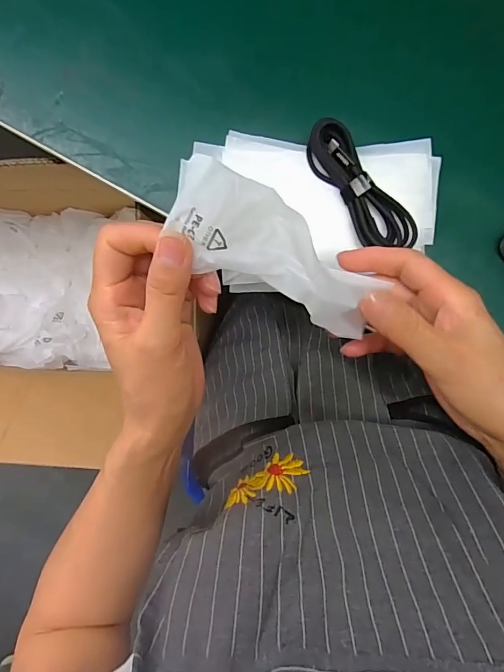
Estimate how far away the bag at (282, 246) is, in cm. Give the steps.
Edge pixels: (179, 168), (390, 287)
Actual size ≈ 12.8 cm
Size in the image = sqrt((390 - 179)^2 + (287 - 168)^2) = 242 px
Focal length ≈ 400 px
Depth = focal length * actual size / size in the image = 400 * 12.8 / 242 = 21.2 cm
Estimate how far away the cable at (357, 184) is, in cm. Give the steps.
Edge pixels: (320, 119), (406, 247)
Actual size ≈ 12.1 cm
Size in the image = sqrt((406 - 320)^2 + (247 - 119)^2) = 154 px
Depth = focal length * actual size / size in the image = 400 * 12.1 / 154 = 31.4 cm
